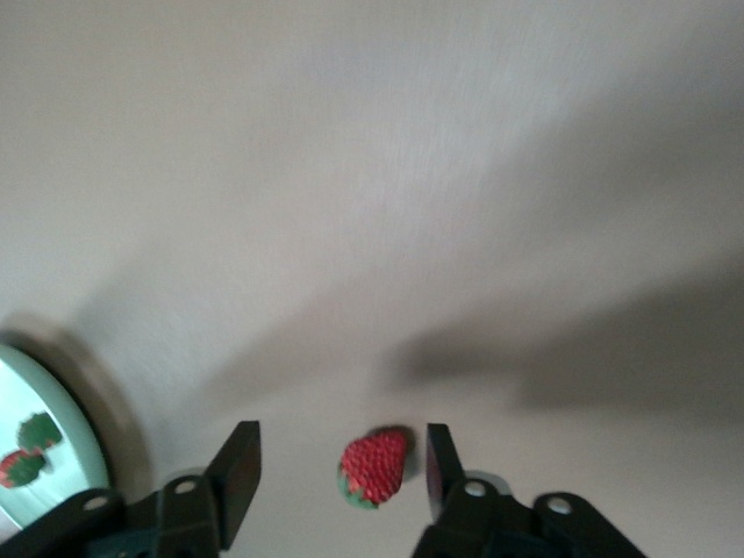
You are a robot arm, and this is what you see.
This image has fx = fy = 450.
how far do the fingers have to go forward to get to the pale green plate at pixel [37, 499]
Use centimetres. 21.8 cm forward.
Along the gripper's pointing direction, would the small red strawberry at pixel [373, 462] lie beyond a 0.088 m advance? no
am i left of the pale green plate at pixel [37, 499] no
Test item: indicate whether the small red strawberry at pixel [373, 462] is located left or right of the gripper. It's right for the small red strawberry at pixel [373, 462].
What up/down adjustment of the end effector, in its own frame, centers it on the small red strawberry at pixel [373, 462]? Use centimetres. In the gripper's own frame, the vertical correction needed to align with the small red strawberry at pixel [373, 462] is 2.8 cm down.
